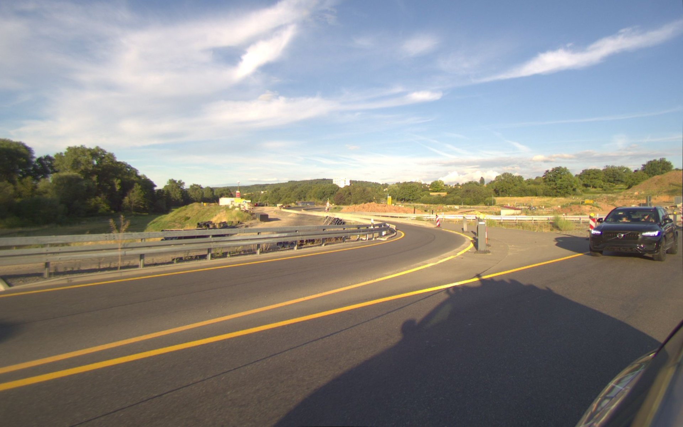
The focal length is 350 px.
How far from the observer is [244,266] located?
32.1 ft

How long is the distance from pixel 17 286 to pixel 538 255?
46.8 ft

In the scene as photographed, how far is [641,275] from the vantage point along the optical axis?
332 inches

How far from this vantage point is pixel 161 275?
326 inches

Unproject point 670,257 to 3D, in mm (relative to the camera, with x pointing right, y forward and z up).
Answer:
(10626, 11262, -1462)

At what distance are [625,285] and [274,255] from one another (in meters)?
9.39

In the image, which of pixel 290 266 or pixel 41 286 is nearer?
pixel 41 286

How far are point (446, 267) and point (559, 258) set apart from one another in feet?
15.3

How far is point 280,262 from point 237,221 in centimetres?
3920

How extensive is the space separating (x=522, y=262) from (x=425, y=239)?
10.4 meters

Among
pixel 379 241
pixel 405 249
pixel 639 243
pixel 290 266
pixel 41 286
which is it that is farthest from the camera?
pixel 379 241

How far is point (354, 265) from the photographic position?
32.9 feet

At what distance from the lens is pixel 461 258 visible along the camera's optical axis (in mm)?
11703

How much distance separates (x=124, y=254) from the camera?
8.78 metres

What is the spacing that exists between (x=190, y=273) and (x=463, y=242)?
14031 millimetres

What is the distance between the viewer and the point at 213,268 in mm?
9310

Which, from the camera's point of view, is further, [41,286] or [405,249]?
[405,249]

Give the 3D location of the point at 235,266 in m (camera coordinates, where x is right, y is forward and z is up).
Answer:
(-2.84, 9.85, -1.52)

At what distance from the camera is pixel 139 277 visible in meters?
8.05

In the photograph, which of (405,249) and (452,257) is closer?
(452,257)

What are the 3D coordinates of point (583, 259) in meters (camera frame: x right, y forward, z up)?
(8.00, 11.47, -1.55)

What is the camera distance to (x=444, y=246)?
15.7 meters

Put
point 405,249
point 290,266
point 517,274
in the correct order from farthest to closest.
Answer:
point 405,249
point 290,266
point 517,274
